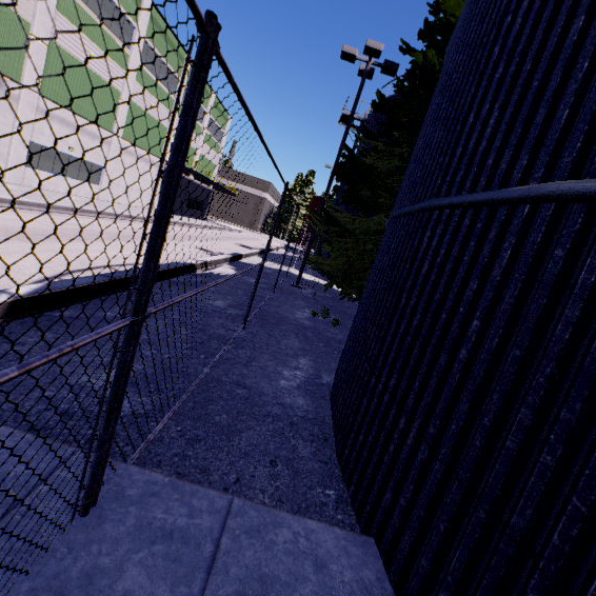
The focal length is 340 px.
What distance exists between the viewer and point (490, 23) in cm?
322

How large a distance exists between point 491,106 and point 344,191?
11036 millimetres

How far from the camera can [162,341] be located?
5.46 metres

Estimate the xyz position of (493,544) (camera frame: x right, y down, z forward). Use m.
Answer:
(1.04, 1.31, 1.79)

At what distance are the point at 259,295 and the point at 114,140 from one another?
22.7 meters

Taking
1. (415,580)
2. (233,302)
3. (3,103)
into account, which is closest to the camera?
(415,580)

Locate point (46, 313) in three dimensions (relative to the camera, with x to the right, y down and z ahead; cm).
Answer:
(-420, 25, 581)

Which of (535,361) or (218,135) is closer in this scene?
(535,361)

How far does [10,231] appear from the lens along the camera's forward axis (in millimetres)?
9499

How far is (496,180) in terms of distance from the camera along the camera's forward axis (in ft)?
7.98

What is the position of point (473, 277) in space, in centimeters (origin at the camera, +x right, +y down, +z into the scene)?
(127, -15, 240)

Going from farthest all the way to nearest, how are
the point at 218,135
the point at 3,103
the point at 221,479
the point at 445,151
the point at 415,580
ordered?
the point at 218,135 → the point at 3,103 → the point at 445,151 → the point at 221,479 → the point at 415,580

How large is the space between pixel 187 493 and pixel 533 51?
4.22m

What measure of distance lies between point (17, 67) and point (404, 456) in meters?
24.5

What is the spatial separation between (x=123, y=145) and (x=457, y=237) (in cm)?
3126

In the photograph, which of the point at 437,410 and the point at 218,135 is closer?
the point at 437,410

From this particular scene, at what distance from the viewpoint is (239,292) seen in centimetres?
1061

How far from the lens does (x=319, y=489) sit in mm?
3298

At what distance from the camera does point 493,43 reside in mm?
2993

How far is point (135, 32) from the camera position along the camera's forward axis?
79.3 ft

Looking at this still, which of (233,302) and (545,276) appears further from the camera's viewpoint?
(233,302)

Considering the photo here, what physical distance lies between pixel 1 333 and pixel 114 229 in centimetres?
1666

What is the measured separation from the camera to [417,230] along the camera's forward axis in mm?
3491
